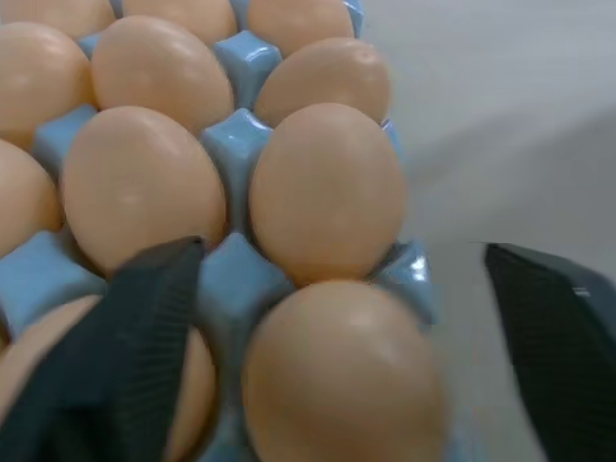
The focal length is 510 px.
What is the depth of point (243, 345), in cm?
10.8
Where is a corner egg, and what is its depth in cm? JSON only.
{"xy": [343, 390], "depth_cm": 8.6}
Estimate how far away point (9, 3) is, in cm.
19.5
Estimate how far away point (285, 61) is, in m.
0.166
